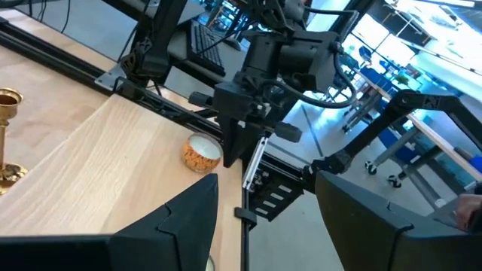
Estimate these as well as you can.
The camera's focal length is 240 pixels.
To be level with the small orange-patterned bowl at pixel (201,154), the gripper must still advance 0.23 meters.
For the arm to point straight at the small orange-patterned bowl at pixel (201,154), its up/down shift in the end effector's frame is 0.09 meters down.
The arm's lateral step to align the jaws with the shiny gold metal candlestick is 0.36 meters to the left.
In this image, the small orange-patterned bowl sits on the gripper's left.
